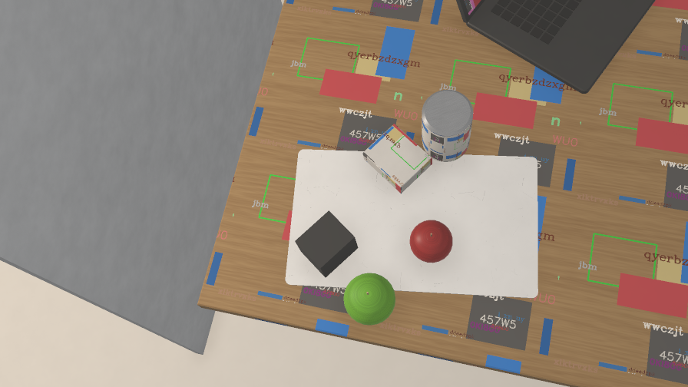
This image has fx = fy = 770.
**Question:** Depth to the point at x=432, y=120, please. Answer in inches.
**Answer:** Somewhere near 43.8 inches.

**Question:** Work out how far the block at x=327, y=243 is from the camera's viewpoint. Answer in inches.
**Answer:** I'd estimate 44.0 inches.

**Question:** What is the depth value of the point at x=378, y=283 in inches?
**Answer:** I'd estimate 42.9 inches.

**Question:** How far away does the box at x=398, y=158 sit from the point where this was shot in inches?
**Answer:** Somewhere near 46.7 inches.

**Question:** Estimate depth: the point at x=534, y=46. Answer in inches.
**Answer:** The depth is 49.1 inches.

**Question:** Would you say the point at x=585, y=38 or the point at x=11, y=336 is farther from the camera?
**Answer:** That would be the point at x=11, y=336.

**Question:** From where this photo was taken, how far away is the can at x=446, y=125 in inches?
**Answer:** About 43.6 inches from the camera.

